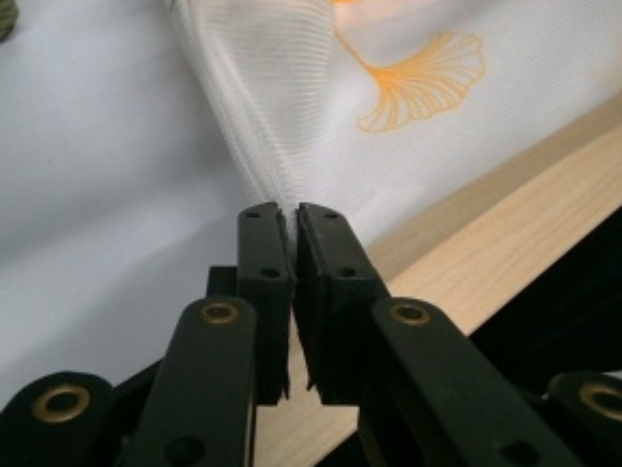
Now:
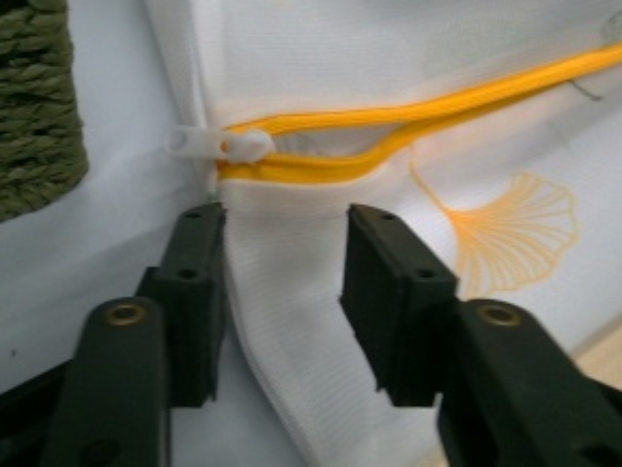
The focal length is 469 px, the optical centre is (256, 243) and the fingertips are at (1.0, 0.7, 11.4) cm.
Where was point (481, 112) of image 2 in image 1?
out of view
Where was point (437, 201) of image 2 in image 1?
[356, 56]
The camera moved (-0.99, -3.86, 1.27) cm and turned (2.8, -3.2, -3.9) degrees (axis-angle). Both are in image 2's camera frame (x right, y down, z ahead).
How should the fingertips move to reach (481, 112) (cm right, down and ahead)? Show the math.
In image 1: out of view, so can't triangulate
Estimated depth ~ 15.4 cm
Right of the camera = (x - centre x) * depth / focal length = (481 - 256) * 15.4 / 469 = 7.4 cm
Down from the camera = (y - centre y) * depth / focal length = (112 - 243) * 15.4 / 469 = -4.3 cm
Offset = (right, down, depth) - fingertips = (7.4, -4.3, 15.4) - (1.0, 0.7, 11.4) = (6.4, -5.0, 4.0) cm
Between the fingers? no
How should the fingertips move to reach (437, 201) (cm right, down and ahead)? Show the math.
In image 1: (356, 56)
Lens distortion: small
Without the rotation = (356, 56) rotated by (-2.8, 3.2, 3.9) degrees = (393, 88)
Parallax in y = 88 - 201 = -113 px
Pixels from centre = 88 - 243 = -155 px
Depth = (focal length * move down - pixels from centre * move ahead) / parallax = (469 * (-3.86) - (-155) * 1.27) / (-113) = (-1810.34 - (-196.85)) / (-113) = -1613.49 / (-113) = 14.3 cm
Right of the camera = (x - centre x) * depth / focal length = (437 - 256) * 14.3 / 469 = 5.5 cm
Down from the camera = (y - centre y) * depth / focal length = (201 - 243) * 14.3 / 469 = -1.3 cm
Offset = (right, down, depth) - fingertips = (5.5, -1.3, 14.3) - (1.0, 0.7, 11.4) = (4.5, -2.0, 2.9) cm
Between the fingers? no
